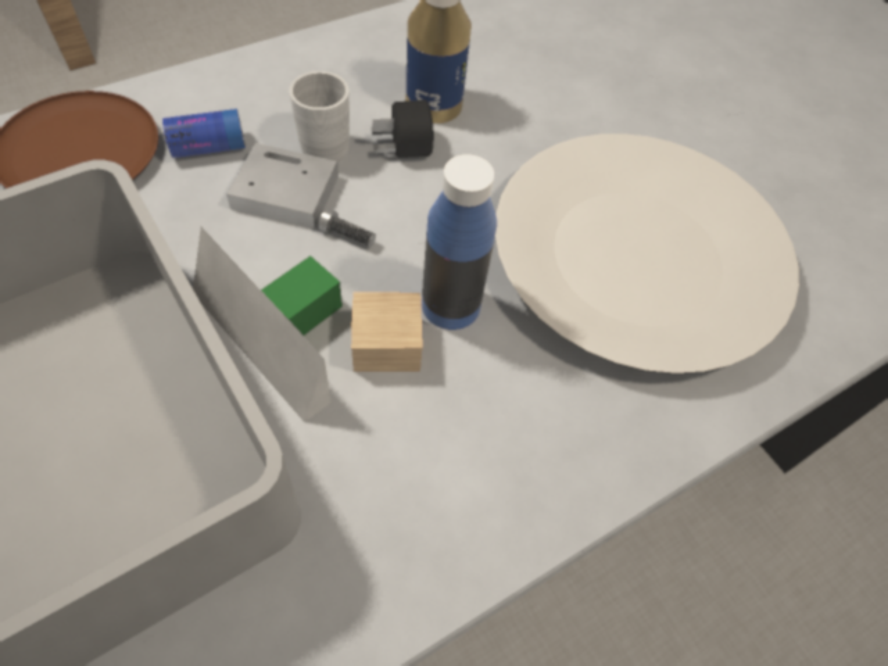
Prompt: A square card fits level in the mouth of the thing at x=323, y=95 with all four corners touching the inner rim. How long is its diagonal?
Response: 0.042 m

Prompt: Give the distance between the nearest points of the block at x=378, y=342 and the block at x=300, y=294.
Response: 0.014 m

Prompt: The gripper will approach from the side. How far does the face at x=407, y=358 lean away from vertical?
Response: 0°

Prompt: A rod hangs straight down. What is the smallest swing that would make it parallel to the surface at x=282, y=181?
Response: 90°

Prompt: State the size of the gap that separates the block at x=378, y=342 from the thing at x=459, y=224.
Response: 0.005 m

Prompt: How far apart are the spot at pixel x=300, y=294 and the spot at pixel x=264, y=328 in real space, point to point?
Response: 0.038 m

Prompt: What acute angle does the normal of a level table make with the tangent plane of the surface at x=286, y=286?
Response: 90°

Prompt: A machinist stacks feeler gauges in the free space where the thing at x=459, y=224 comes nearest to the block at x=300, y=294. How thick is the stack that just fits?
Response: 0.059 m

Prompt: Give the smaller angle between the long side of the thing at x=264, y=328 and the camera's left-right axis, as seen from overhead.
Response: 47°

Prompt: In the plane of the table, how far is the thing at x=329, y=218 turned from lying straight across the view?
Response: 26°

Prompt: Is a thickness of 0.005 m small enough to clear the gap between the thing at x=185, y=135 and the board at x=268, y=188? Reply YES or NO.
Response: YES

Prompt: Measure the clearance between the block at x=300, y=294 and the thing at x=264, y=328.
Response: 0.007 m

